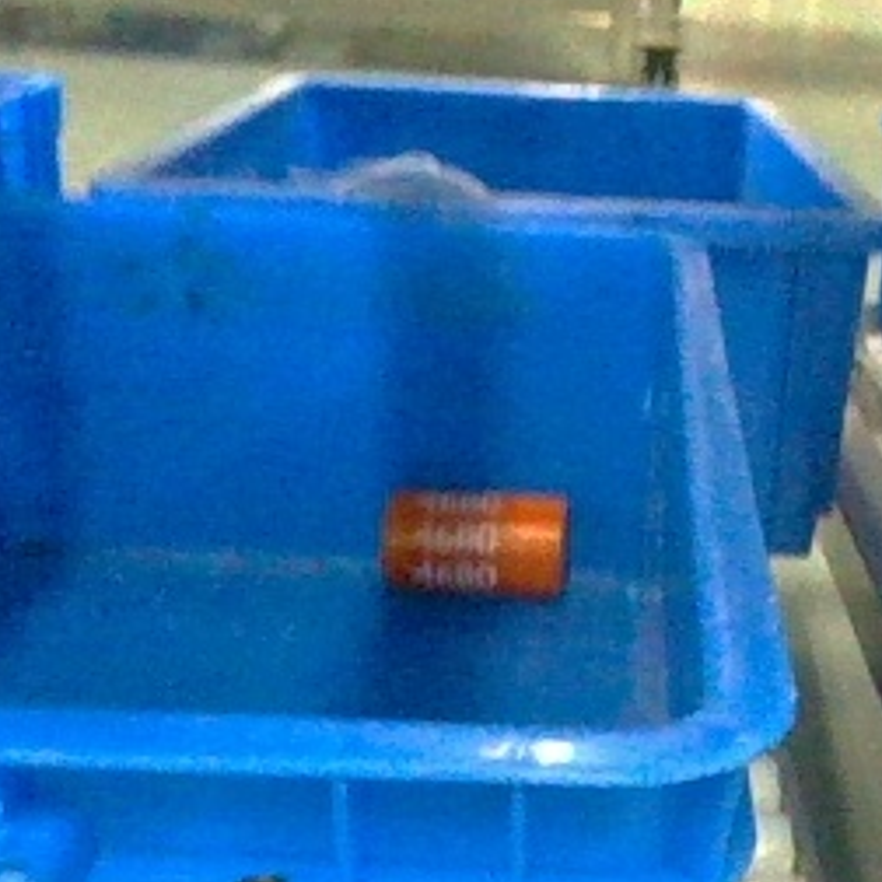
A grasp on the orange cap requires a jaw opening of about 4.4 centimeters.
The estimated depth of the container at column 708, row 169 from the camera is 98.9 centimeters.
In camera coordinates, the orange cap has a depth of 59.5 centimeters.
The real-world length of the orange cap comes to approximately 7.8 centimeters.
